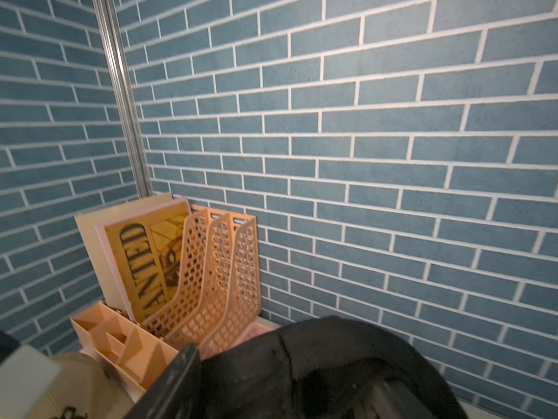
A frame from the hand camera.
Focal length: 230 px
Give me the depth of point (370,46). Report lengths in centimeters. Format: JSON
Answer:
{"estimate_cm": 39.0}
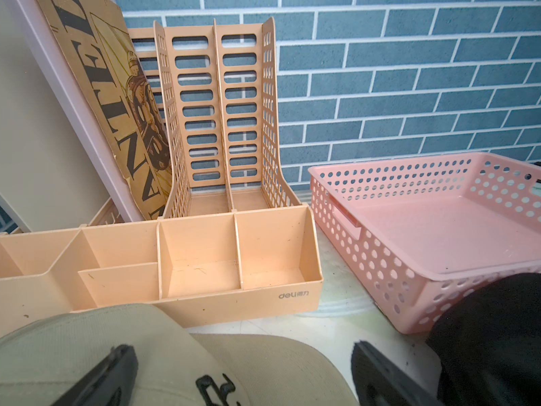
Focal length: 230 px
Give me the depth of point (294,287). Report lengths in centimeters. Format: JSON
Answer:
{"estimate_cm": 22.2}
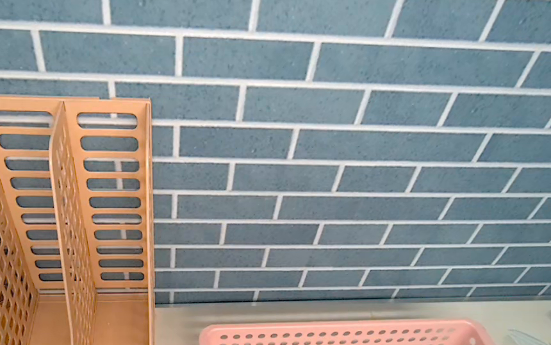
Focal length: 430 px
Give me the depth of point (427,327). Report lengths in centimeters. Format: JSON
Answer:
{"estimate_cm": 53.3}
